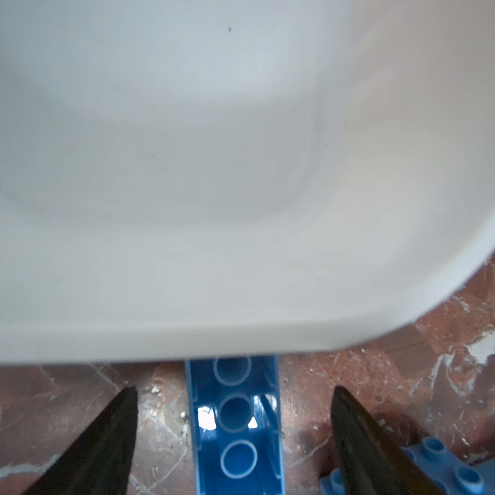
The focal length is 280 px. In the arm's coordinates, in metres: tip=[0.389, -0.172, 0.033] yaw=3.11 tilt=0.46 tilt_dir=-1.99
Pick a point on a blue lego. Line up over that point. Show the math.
Blue lego: pixel (236, 429)
Where the gripper would land: (230, 402)
Gap right in the picture: about 0.002 m
Gap up in the picture: about -0.010 m
Picture right, in the arm's axes = (cos(yaw), sin(yaw)) = (cos(3.11), sin(3.11)) = (-1.000, 0.032)
Picture up, in the arm's axes = (-sin(yaw), cos(yaw)) = (-0.032, -1.000)
Move = gap right * picture right + gap up * picture up = 0.002 * (-1.000, 0.032) + (-0.010) * (-0.032, -1.000) = (-0.002, 0.010) m
New position = tip + move = (0.389, -0.172) + (-0.002, 0.010) = (0.387, -0.162) m
Length of the move = sqrt((-0.002)^2 + 0.010^2) = 0.010 m
Lined up already (within 0.02 m)? 0.010 < 0.02, so yes
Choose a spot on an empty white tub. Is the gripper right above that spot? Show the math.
Empty white tub: pixel (225, 339)
Where the gripper would land: (230, 402)
Gap right in the picture: about -0.009 m
Gap up in the picture: about 0.038 m
Picture right, in the arm's axes = (cos(yaw), sin(yaw)) = (cos(3.11), sin(3.11)) = (-1.000, 0.032)
Picture up, in the arm's axes = (-sin(yaw), cos(yaw)) = (-0.032, -1.000)
Move = gap right * picture right + gap up * picture up = -0.009 * (-1.000, 0.032) + 0.038 * (-0.032, -1.000) = (0.008, -0.038) m
New position = tip + move = (0.389, -0.172) + (0.008, -0.038) = (0.397, -0.210) m
Length of the move = sqrt(0.008^2 + (-0.038)^2) = 0.039 m
Lined up (within 0.02 m)? 0.039 >= 0.02, so no
